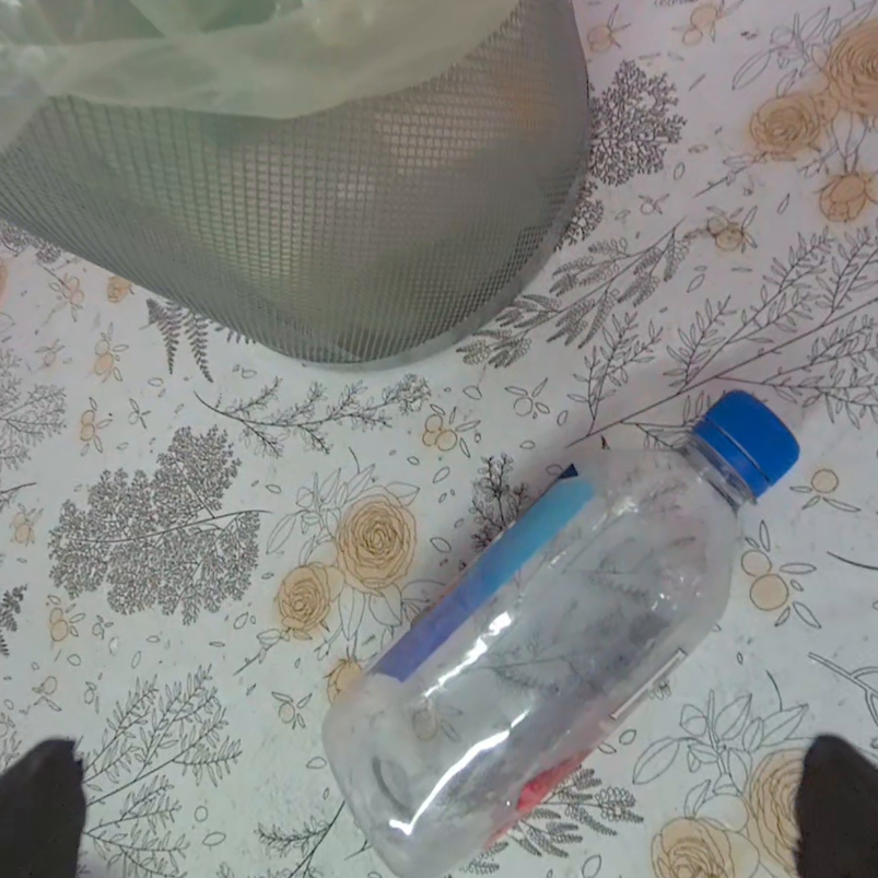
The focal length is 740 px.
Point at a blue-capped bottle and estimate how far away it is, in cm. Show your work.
Pixel: (595, 593)
Edges: (489, 549), (639, 699)
Size in pixels = sqrt((639 - 489)^2 + (699 - 549)^2) = 212 px
True size ≈ 7.7 cm
Distance from the camera = focal length * true size / size in pixels = 740 * 7.7 / 212 = 26.9 cm
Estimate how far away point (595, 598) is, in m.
0.284
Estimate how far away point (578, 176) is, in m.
0.325
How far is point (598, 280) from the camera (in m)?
0.322
